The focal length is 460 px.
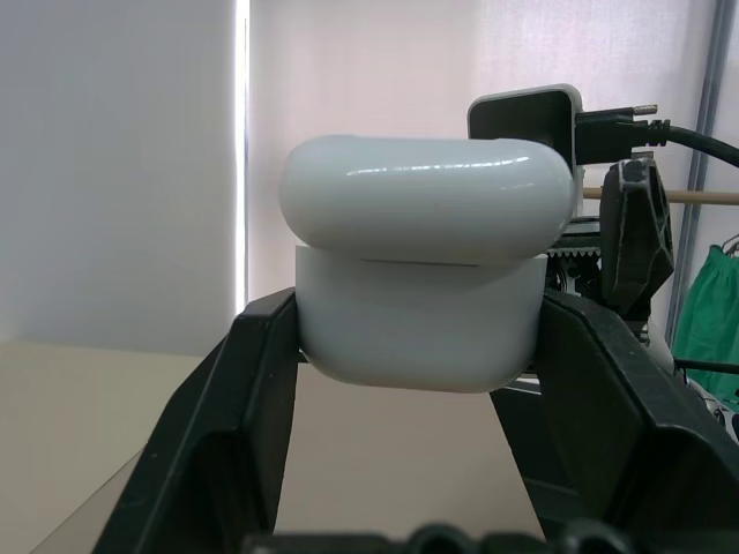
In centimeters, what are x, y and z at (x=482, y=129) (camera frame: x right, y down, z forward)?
(4.6, -6.2, 19.0)

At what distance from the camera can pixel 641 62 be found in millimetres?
884

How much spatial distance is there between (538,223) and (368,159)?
3.0cm

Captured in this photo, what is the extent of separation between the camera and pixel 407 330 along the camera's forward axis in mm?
89

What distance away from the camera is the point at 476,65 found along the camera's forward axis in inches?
36.33

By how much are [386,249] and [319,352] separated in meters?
0.03

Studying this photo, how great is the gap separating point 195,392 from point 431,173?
4.9cm

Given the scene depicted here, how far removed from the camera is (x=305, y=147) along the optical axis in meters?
0.08

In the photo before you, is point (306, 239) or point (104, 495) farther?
point (104, 495)

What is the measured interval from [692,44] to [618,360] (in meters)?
1.10

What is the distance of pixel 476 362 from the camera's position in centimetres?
8.8

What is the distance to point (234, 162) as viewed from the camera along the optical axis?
966 mm

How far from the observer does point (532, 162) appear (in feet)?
0.24

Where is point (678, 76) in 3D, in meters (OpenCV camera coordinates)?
(0.601, -0.395, 0.881)

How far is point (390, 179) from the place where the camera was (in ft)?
0.24

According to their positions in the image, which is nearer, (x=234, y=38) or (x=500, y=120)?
(x=500, y=120)

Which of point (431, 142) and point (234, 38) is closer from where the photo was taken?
point (431, 142)
